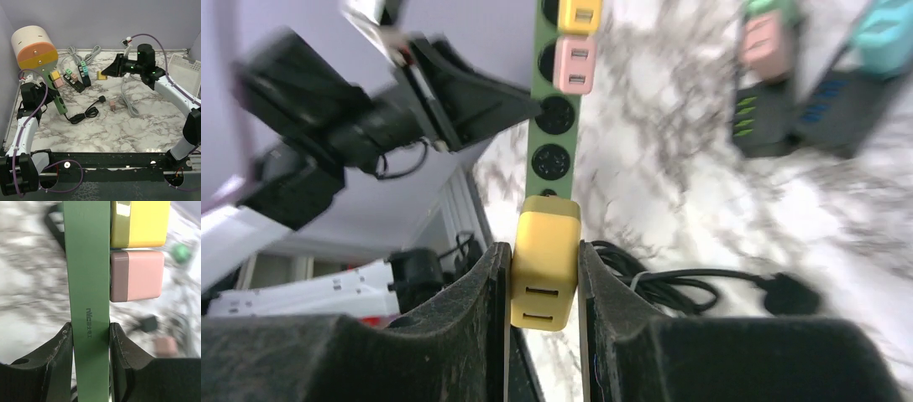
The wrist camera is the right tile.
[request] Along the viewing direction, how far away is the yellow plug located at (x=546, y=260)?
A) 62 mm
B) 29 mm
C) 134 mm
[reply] C)
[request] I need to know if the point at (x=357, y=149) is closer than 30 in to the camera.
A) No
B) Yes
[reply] B)
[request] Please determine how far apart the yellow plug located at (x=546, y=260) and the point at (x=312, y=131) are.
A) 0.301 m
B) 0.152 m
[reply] A)
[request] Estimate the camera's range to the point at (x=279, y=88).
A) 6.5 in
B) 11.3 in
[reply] B)
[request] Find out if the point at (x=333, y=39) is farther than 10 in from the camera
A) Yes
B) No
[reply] A)
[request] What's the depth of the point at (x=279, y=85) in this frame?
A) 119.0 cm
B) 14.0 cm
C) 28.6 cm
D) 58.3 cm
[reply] C)
